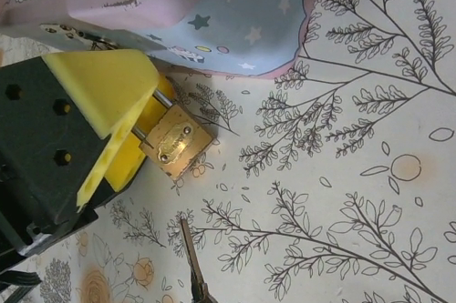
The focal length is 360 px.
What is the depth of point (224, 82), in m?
0.173
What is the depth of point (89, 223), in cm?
19.0
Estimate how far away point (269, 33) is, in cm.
13.0
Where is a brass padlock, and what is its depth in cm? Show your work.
Location: (178, 139)
Endpoints: (148, 155), (188, 112)
Size in pixels = sqrt((188 - 148)^2 + (155 - 112)^2) = 59 px
Real size: about 2.8 cm
Depth = focal length * real size / size in pixels = 360 * 2.8 / 59 = 17.1 cm
